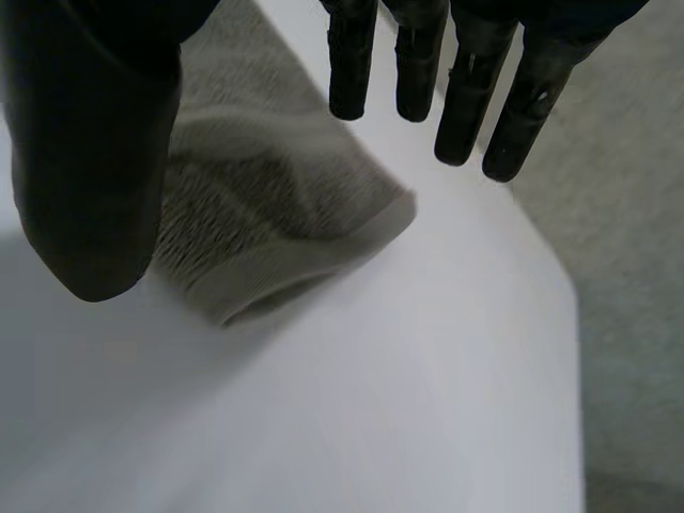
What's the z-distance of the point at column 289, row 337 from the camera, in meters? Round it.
It's roughly 0.20 meters from the lens.

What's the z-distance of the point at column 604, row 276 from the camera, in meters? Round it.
It's roughly 0.62 meters from the lens.

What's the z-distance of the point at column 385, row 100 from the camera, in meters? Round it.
It's roughly 0.47 meters from the lens.

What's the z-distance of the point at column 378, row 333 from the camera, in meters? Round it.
It's roughly 0.24 meters from the lens.

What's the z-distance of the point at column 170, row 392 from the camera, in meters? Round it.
It's roughly 0.15 meters from the lens.

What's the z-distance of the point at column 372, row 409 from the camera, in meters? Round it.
It's roughly 0.22 meters from the lens.

